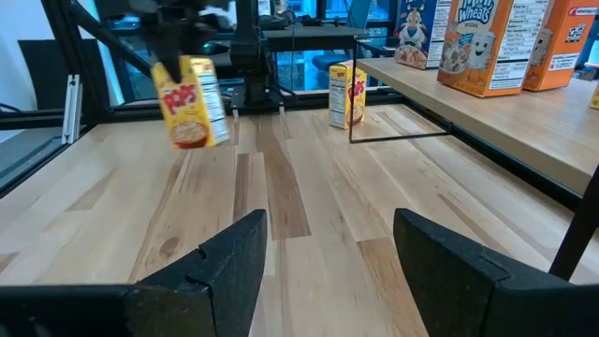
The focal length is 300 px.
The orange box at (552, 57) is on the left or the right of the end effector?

right

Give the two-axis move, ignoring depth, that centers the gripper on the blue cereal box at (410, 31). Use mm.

right: 131, then up: 88

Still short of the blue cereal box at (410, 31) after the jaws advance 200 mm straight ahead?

Yes.

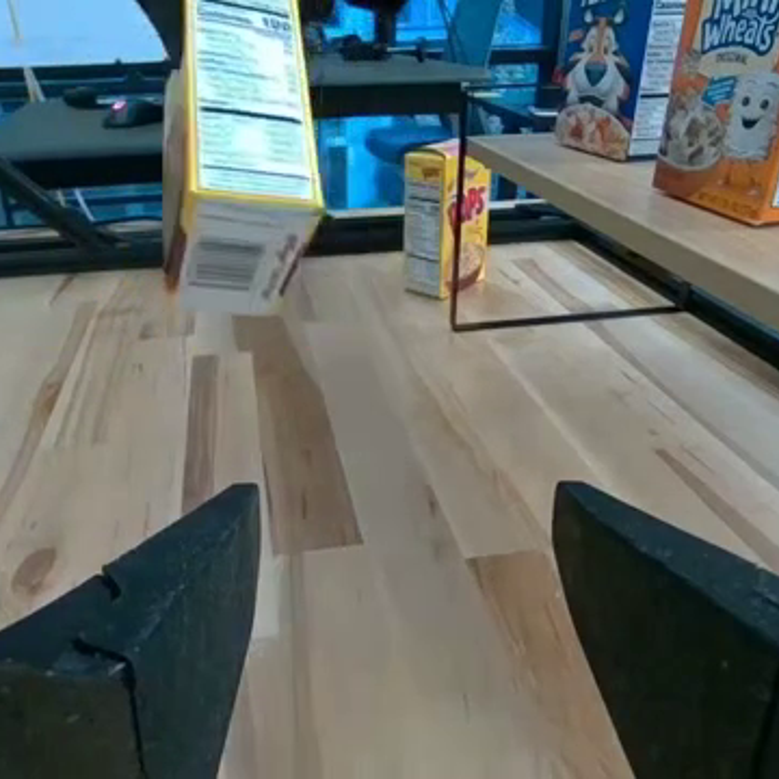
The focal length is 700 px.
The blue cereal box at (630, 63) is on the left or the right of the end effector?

right

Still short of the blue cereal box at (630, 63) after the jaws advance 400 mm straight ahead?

No.

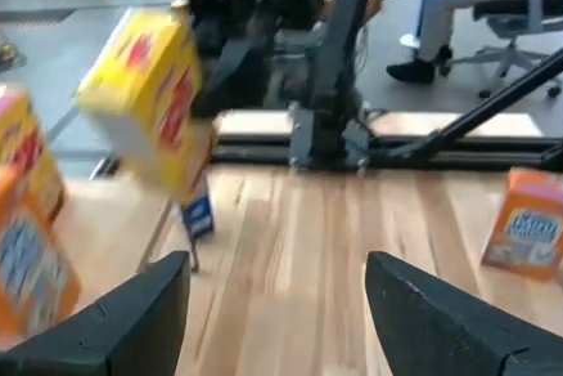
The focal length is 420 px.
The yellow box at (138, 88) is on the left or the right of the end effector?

left

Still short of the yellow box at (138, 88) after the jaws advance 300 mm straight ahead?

No.

